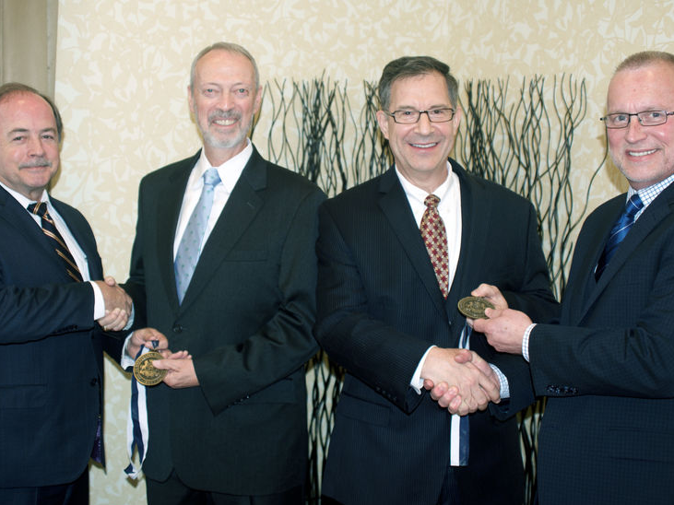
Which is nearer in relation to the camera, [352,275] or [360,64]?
[352,275]

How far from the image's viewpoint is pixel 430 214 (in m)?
2.30

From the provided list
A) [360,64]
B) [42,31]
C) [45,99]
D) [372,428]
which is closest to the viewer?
[372,428]

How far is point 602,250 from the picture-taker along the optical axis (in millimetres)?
2008

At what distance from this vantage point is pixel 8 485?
2.22 meters

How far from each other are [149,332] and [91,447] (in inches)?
19.0

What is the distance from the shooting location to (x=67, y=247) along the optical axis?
2.52 meters

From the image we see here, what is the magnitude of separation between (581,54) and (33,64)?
257 cm

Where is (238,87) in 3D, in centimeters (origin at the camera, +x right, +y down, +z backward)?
(-37, -62, -252)

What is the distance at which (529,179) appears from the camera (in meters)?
3.32

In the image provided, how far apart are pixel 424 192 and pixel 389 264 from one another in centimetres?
34

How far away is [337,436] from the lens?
224 cm

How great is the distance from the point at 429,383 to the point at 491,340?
0.78 ft

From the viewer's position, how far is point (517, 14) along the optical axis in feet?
12.0

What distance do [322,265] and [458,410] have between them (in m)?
0.67

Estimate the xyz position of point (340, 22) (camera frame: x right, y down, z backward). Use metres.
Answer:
(0.02, -1.27, -3.69)

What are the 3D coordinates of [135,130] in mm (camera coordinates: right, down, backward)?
(-996, -603, -3302)

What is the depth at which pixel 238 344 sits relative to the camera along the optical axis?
2.29 m

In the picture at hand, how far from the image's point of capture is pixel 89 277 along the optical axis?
259 cm

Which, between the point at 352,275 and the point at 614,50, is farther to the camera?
the point at 614,50

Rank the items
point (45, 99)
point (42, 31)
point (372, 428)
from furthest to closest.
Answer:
point (42, 31)
point (45, 99)
point (372, 428)

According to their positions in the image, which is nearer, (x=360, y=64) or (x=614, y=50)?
(x=614, y=50)

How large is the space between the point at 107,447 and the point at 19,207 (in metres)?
1.50
